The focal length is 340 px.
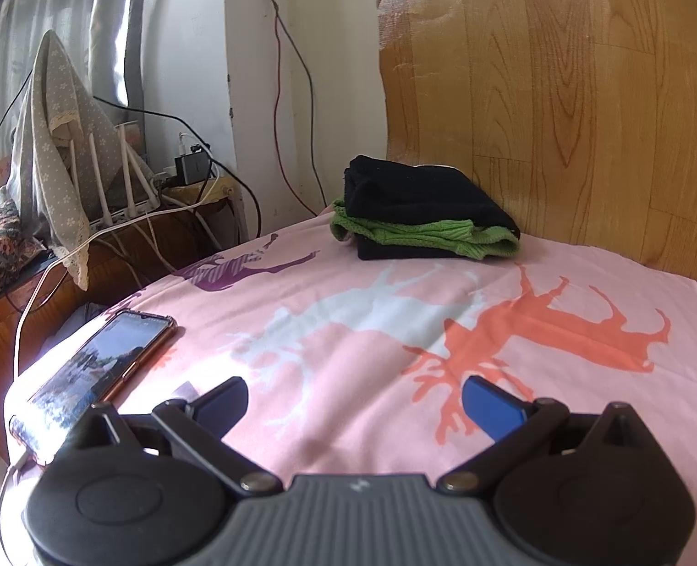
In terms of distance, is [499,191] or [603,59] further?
[499,191]

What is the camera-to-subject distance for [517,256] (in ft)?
1.09

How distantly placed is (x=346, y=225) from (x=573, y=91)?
342 millimetres

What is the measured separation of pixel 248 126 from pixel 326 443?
0.55 m

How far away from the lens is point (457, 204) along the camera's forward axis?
0.34 meters

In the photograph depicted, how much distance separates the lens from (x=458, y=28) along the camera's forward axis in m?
0.36

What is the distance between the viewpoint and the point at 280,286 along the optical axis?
0.987 ft

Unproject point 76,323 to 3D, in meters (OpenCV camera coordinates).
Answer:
(-0.379, 0.050, 0.360)

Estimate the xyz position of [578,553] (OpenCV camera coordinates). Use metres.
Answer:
(0.035, 0.041, 0.030)

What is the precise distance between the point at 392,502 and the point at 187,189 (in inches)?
22.24

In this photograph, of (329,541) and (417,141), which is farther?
(417,141)

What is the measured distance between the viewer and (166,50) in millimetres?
495

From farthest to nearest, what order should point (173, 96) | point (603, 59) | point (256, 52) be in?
point (173, 96) > point (256, 52) > point (603, 59)

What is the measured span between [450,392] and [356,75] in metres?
0.53

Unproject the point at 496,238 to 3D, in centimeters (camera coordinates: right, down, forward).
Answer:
(14.5, -4.5, 31.2)

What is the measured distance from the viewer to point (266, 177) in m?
0.59

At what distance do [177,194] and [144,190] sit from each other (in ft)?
0.22

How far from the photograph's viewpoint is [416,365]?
198 millimetres

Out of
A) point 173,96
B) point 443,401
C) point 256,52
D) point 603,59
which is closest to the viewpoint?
point 443,401

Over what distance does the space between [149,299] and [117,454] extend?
28.4 cm

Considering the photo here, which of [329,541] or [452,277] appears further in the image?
[452,277]

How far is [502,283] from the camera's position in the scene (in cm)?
28.0

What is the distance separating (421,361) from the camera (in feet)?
0.66
